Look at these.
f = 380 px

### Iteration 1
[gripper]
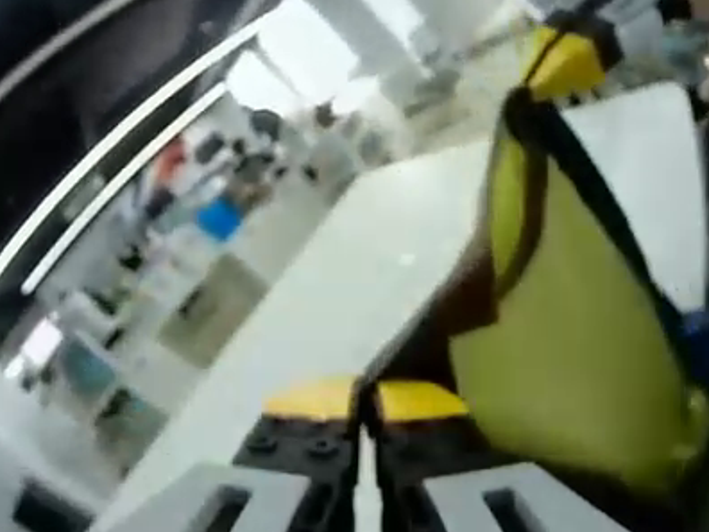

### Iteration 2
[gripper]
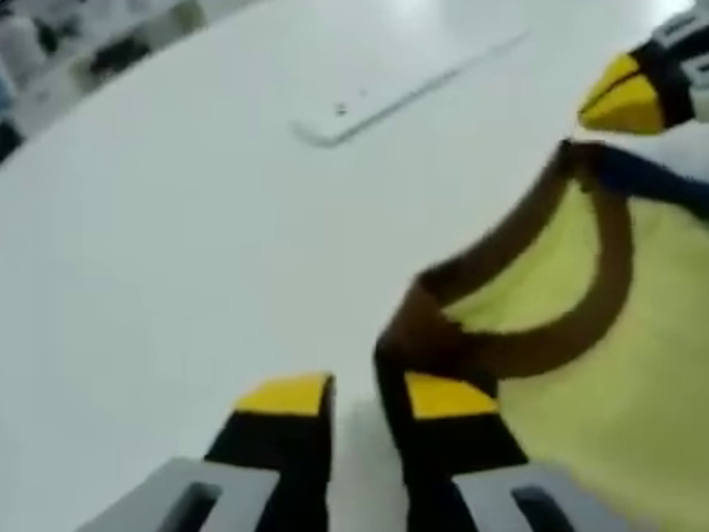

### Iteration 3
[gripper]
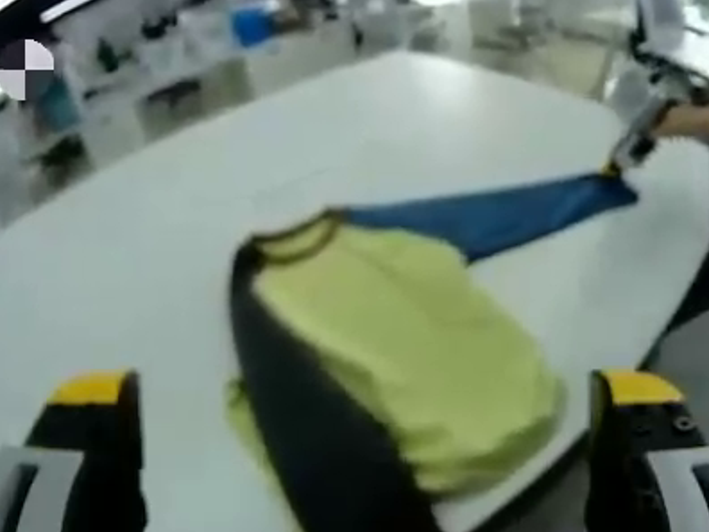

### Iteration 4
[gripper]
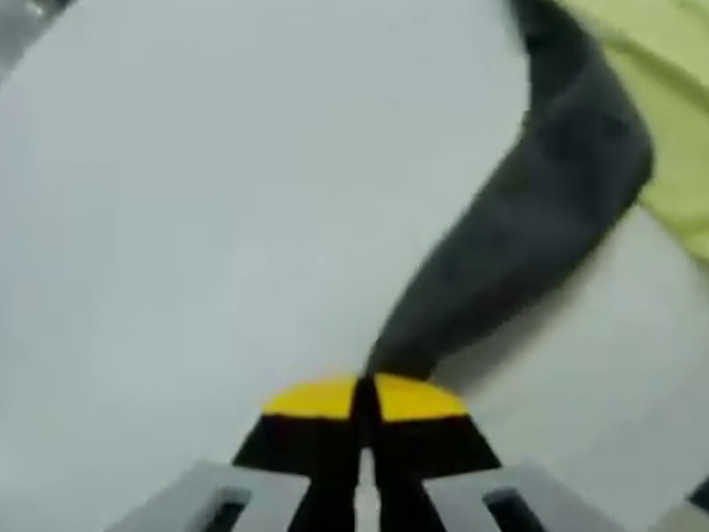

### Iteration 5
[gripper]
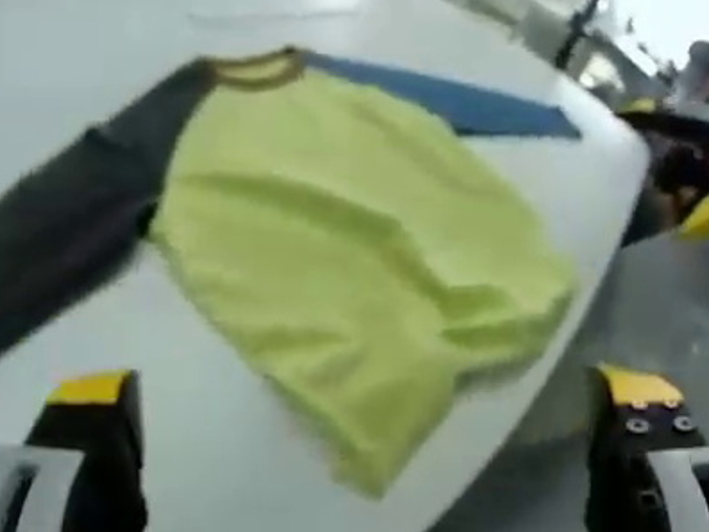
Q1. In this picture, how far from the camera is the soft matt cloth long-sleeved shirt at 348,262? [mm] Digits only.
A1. 260

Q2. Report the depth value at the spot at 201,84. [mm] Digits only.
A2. 322

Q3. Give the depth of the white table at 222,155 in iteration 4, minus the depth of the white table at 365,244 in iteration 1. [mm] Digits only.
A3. -759

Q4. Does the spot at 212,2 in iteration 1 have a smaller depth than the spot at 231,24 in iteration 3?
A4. No.

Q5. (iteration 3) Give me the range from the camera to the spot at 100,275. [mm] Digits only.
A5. 564

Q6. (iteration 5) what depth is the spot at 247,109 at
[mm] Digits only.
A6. 323

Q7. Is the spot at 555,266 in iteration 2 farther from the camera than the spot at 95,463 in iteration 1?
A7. No.

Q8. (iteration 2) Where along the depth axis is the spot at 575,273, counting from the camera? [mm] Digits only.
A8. 147

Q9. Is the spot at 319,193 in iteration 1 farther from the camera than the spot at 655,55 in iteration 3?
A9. Yes.

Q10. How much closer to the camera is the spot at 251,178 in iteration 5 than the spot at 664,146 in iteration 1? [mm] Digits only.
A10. 203

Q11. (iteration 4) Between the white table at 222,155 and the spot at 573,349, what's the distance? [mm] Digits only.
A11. 274

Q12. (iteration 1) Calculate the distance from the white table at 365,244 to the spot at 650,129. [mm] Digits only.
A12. 755

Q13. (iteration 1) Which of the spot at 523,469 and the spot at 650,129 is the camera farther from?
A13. spot at 650,129

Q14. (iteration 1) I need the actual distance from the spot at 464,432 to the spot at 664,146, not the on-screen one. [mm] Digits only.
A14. 687

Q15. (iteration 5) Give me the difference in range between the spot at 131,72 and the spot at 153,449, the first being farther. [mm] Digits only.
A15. 159

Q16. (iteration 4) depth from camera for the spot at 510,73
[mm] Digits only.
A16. 230

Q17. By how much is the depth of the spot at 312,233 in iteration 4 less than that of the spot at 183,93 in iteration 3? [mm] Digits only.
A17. 3918

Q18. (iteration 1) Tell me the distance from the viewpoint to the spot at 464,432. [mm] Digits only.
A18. 81

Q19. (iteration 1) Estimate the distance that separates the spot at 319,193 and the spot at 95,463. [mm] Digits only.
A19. 2960

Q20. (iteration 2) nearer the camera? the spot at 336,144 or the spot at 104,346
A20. spot at 104,346

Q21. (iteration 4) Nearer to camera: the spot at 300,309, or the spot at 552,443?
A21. spot at 552,443

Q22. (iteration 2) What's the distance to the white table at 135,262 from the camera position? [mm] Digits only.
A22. 222

